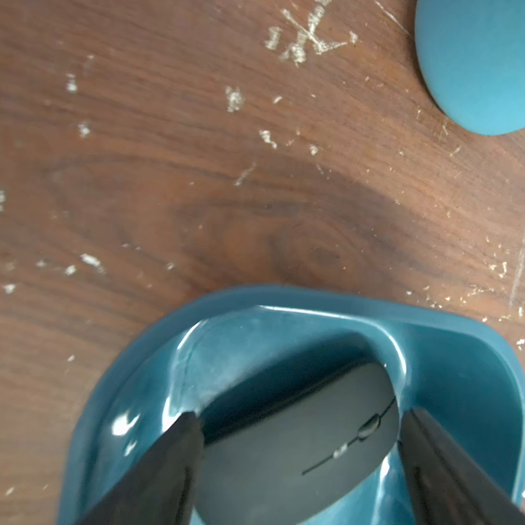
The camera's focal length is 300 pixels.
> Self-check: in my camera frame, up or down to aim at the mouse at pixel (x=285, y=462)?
down
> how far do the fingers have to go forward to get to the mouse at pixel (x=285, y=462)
1.5 centimeters
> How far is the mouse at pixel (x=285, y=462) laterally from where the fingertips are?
left by 0.4 centimeters
